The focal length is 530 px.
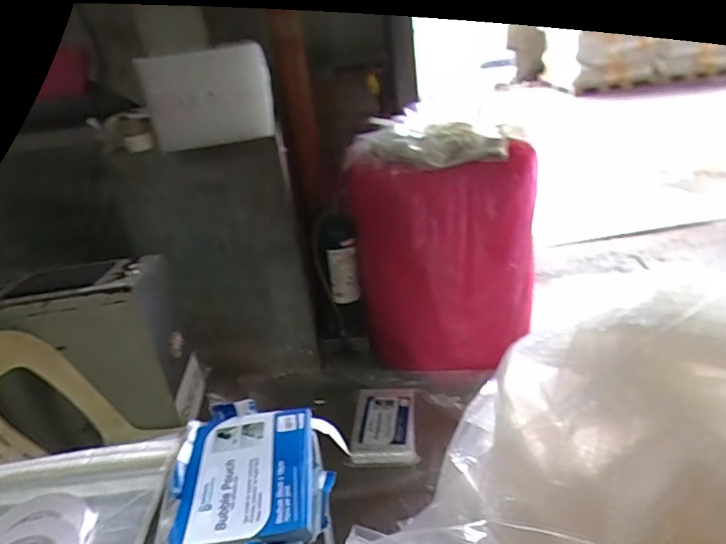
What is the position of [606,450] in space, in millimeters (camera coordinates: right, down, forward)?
(270, 198, 584)

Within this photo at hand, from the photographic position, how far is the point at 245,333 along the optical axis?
1.954 metres

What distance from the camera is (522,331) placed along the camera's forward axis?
76.72 inches

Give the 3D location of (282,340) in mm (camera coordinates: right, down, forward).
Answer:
(-304, 262, 2006)

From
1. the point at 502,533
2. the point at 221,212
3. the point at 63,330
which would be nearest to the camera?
the point at 502,533

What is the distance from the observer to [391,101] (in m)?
1.908

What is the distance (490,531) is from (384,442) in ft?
3.717

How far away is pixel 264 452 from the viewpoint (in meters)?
0.696

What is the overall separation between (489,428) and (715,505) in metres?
0.296

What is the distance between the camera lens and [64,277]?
1.211m

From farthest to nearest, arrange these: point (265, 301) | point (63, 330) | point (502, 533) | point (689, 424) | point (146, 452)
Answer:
point (265, 301) > point (63, 330) > point (146, 452) > point (689, 424) > point (502, 533)

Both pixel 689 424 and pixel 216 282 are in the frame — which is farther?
pixel 216 282

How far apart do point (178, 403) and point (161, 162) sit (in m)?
0.718

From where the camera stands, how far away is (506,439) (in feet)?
2.042

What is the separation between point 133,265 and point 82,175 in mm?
777

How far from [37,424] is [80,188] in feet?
2.943

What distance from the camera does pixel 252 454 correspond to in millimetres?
697

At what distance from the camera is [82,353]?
1.168 metres

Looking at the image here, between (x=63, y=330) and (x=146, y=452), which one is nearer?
(x=146, y=452)

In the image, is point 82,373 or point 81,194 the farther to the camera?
point 81,194

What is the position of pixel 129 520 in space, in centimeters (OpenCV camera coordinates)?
(-28.4, 30.2, 64.1)

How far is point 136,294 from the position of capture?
114.1 cm

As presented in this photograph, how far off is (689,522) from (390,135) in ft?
4.235
